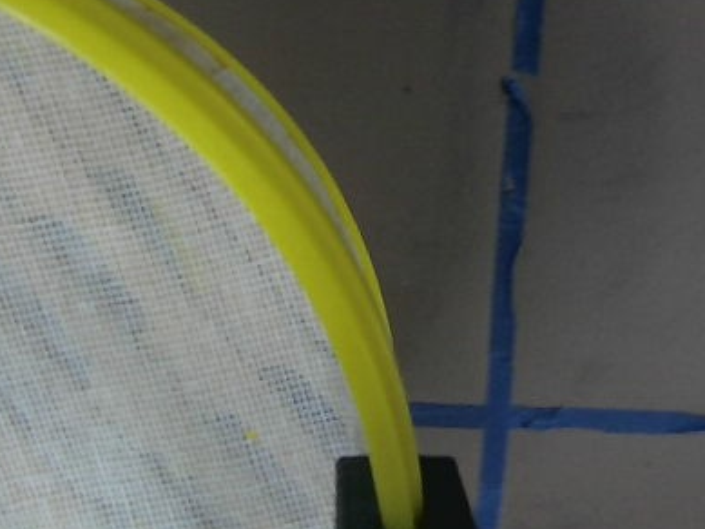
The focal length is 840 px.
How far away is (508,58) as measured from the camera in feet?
1.014

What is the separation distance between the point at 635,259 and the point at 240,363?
211 mm

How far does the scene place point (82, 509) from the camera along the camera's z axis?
0.181 metres

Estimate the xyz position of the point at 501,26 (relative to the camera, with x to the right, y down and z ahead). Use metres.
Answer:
(0.055, -0.088, 0.306)

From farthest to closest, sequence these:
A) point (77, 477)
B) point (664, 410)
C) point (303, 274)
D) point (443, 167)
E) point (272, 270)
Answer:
point (664, 410) > point (443, 167) > point (77, 477) > point (272, 270) > point (303, 274)

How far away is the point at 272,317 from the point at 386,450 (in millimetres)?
34

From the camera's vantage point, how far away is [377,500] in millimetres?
142

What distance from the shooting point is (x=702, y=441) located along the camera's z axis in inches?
13.59

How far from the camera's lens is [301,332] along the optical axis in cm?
15.3

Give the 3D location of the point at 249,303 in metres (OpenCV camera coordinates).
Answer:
(-0.019, 0.007, 0.156)

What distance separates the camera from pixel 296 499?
167mm

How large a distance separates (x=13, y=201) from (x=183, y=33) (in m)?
0.055

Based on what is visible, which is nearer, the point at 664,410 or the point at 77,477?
the point at 77,477

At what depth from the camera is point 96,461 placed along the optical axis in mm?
178

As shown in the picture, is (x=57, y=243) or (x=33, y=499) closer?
(x=57, y=243)

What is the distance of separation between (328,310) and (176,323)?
1.95 inches

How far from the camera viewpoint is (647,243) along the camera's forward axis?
1.070 feet

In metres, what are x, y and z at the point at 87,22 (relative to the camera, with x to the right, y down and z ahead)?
(-0.036, -0.033, 0.112)

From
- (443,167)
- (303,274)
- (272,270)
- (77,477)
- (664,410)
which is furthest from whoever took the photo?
(664,410)

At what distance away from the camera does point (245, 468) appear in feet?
0.558

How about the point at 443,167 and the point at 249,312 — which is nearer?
the point at 249,312

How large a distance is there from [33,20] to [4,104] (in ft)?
0.141
